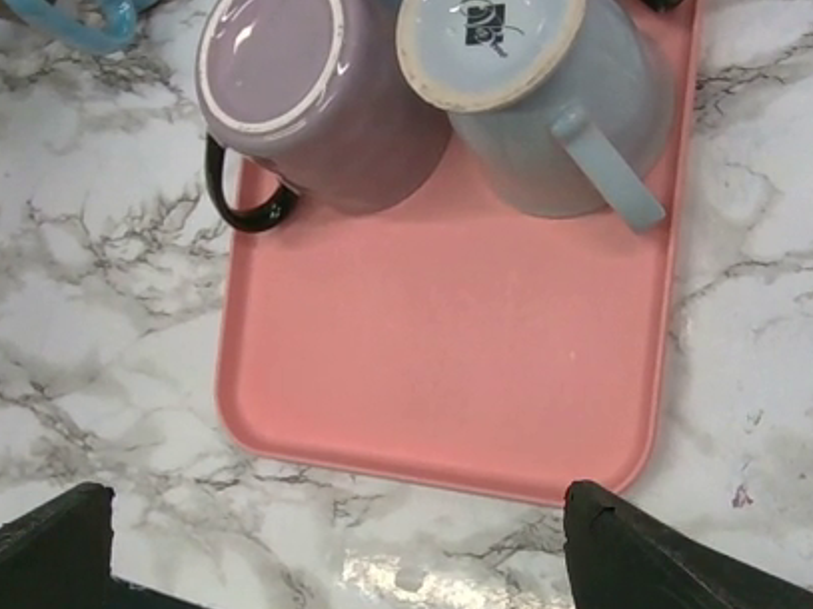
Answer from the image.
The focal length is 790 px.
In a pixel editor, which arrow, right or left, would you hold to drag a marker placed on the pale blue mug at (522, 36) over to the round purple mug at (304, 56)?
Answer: Left
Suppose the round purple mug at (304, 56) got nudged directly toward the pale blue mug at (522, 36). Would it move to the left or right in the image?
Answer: Right
